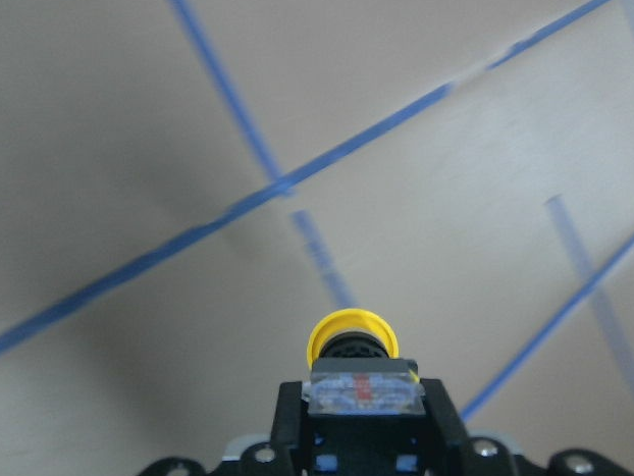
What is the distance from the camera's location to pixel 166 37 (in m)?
0.305

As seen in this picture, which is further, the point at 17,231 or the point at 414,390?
the point at 17,231

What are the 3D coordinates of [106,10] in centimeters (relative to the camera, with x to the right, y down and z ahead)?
(-13.0, -14.0, 29.3)

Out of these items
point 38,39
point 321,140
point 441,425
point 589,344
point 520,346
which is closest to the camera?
point 441,425

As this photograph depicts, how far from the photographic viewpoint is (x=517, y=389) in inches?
15.06

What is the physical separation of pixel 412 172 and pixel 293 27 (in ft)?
0.452

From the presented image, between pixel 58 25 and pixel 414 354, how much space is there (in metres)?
0.317

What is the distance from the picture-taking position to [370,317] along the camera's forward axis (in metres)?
0.196

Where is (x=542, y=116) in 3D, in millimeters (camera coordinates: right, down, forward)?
(203, -109, 423)

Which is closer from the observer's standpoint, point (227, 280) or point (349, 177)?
point (227, 280)

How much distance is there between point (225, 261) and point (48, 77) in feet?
0.487

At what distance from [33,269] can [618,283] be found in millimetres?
475

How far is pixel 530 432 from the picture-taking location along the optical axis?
383 millimetres

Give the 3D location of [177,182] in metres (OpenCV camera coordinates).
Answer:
(-0.087, -0.035, 0.298)

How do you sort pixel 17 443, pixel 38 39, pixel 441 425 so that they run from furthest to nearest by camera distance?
pixel 38 39 → pixel 17 443 → pixel 441 425

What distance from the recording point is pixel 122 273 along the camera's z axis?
281mm

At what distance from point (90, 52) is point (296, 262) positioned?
18.1 centimetres

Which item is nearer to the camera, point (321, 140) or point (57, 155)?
point (57, 155)

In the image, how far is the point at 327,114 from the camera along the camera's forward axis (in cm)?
34.3

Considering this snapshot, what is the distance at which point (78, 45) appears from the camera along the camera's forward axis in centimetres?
28.5

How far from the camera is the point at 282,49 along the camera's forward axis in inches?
13.16

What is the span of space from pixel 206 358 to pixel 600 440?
1.171 ft

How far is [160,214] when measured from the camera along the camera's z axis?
293 mm
